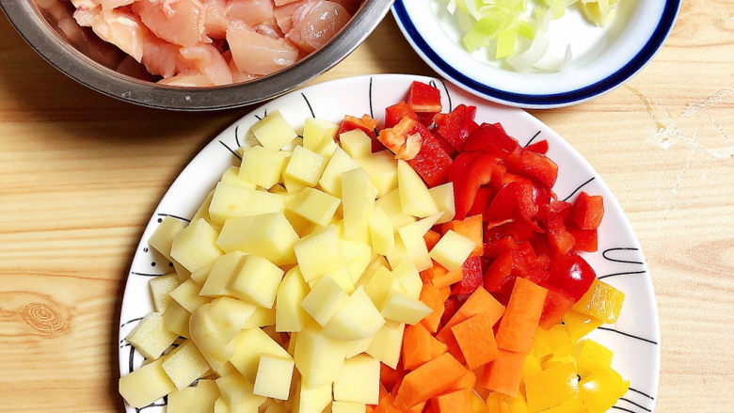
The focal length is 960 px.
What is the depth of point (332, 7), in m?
0.44
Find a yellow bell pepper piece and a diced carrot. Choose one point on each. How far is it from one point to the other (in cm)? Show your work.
Yellow bell pepper piece: pixel (601, 302), depth ~ 47.5 cm
Diced carrot: pixel (521, 316), depth ~ 46.1 cm
Offset in the image plane ~ 4.2 cm
Depth offset = 47.5 - 46.1 = 1.4 cm
Total distance = sqrt(offset in the image plane**2 + depth offset**2) = sqrt(4.2**2 + 1.4**2) = 4.4 cm
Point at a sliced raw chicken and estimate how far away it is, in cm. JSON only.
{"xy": [115, 28], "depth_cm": 43.2}
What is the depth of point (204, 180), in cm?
48.4
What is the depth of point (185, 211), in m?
0.48
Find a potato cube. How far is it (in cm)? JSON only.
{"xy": [261, 237], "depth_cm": 43.5}
